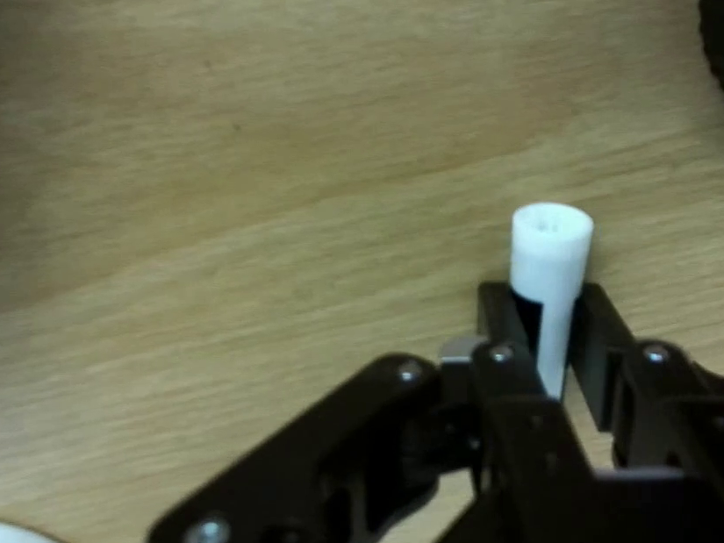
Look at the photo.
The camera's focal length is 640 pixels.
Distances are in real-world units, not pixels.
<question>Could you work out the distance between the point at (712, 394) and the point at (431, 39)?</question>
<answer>roughly 91 mm</answer>
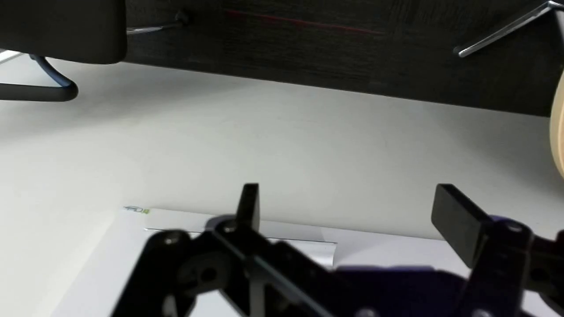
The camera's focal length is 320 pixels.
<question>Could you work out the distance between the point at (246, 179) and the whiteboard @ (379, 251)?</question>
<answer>roughly 324 mm</answer>
